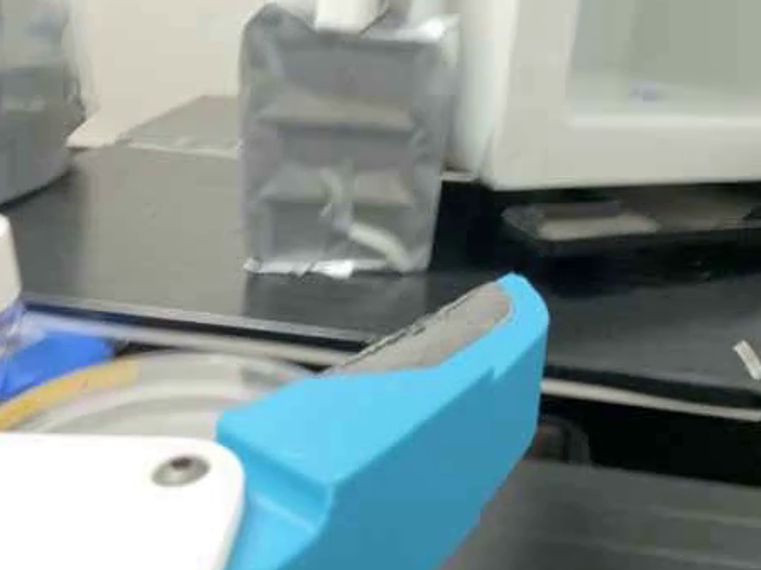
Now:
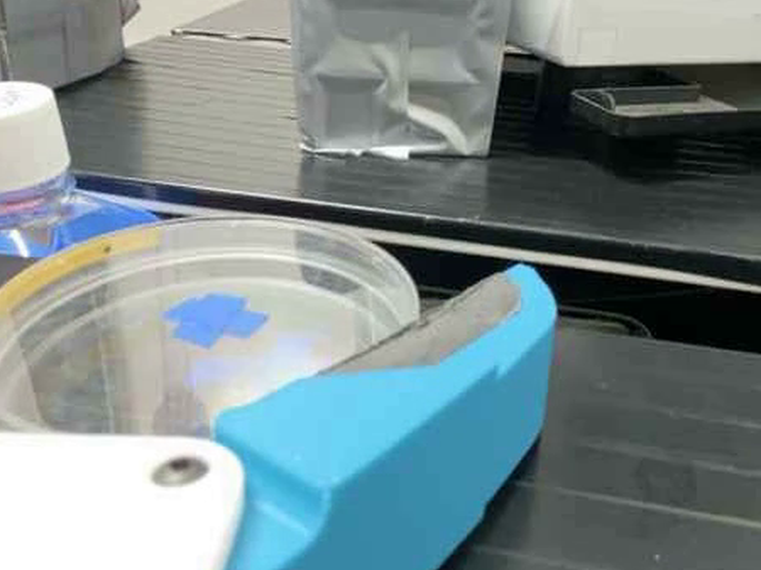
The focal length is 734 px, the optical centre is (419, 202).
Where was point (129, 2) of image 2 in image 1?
[75, 114]
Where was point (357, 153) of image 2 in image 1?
[301, 271]
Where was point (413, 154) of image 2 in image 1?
[355, 272]
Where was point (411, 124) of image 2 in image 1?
[353, 243]
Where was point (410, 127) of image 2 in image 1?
[352, 246]
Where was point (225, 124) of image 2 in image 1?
[172, 240]
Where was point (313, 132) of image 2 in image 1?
[259, 252]
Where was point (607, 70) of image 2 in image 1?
[535, 191]
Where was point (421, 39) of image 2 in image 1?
[364, 165]
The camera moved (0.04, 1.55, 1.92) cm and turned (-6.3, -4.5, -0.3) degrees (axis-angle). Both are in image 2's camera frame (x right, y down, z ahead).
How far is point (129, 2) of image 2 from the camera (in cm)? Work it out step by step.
Match in image 1: (75, 114)
Lens distortion: small
Corrected for the turn = (75, 114) rotated by (6.3, 4.5, 0.3) degrees = (138, 33)
Shift in y = 33 - 2 = 31 px
Pixels from centre = 33 - 202 = -169 px
Depth = (focal length · move down - pixels from centre · move ahead) / shift = (734 · 1.55 - (-169) · 1.92) / 31 = (1137.7 - (-324.48)) / 31 = 1462.18 / 31 = 47.2 cm
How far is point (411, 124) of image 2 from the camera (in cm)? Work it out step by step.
Match in image 1: (353, 243)
Lens distortion: small
Corrected for the turn = (353, 243) rotated by (6.3, 4.5, 0.3) degrees = (411, 162)
Shift in y = 162 - 124 = 38 px
Pixels from centre = 162 - 202 = -40 px
Depth = (focal length · move down - pixels from centre · move ahead) / shift = (734 · 1.55 - (-40) · 1.92) / 38 = (1137.7 - (-76.8)) / 38 = 1214.5 / 38 = 32.0 cm
